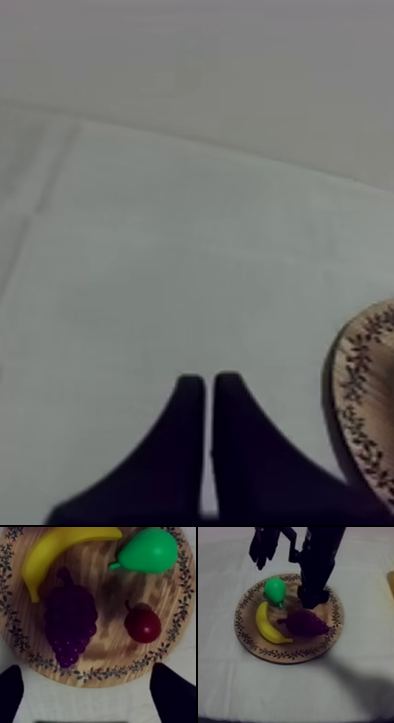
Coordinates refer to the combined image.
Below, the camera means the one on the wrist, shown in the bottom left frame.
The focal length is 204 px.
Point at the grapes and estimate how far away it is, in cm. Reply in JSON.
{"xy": [69, 621], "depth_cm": 23.1}
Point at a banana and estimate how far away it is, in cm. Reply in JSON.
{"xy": [60, 548], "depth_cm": 22.3}
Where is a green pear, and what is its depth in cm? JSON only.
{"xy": [148, 552], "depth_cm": 22.5}
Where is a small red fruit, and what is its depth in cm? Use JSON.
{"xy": [142, 625], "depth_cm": 25.6}
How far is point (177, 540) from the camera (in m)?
0.27
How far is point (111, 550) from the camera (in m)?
0.26
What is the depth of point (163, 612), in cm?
29.2
